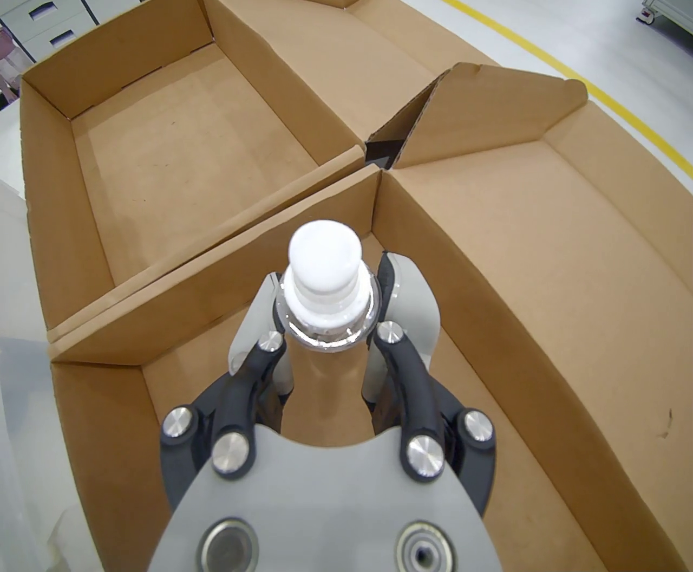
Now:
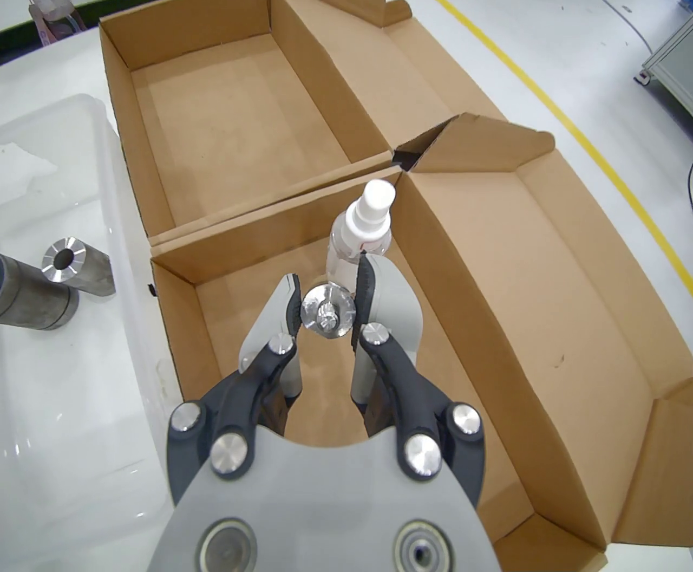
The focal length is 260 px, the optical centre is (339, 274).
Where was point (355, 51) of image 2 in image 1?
[304, 32]
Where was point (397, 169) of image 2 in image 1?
[374, 168]
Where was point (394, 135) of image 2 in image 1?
[364, 125]
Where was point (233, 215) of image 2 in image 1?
[146, 281]
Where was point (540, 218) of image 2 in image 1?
[589, 194]
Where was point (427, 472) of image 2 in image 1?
on the gripper
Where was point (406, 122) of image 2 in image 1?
[379, 101]
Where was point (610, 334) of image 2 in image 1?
out of view
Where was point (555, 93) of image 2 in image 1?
[556, 50]
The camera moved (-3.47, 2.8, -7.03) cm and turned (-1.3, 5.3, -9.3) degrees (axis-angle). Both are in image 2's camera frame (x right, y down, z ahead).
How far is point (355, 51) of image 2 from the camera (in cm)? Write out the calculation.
Same point in image 1: (304, 32)
Lens distortion: too large to triangulate
Depth by eye ≈ 29.1 cm
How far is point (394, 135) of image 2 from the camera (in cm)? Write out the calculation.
Same point in image 1: (364, 125)
Lens distortion: small
Without the rotation = (364, 125) rotated by (1.3, -5.3, 9.3) degrees = (364, 123)
Shift in x = 364 - 394 = -30 px
Pixels from centre = 364 - 339 = 25 px
Depth = (focal length * move right - pixels from centre * move ahead) / shift = (260 * (-3.47) - 25 * (-7.03)) / (-30) = (-902.2 - (-175.75)) / (-30) = -726.45 / (-30) = 24.2 cm
